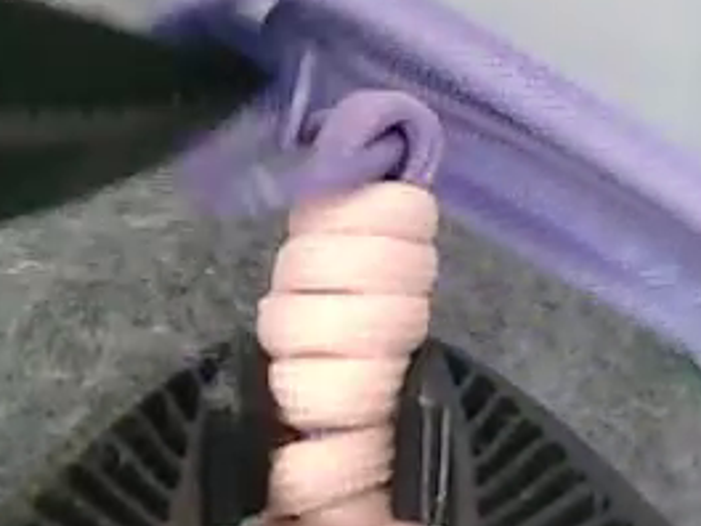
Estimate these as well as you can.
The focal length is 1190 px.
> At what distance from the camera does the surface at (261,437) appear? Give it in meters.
0.118 meters
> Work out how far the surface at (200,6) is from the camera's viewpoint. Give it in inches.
5.6 inches
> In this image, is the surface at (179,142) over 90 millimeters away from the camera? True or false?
True
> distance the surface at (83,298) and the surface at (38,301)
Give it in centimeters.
0.9 centimeters
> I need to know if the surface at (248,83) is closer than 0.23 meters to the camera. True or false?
True
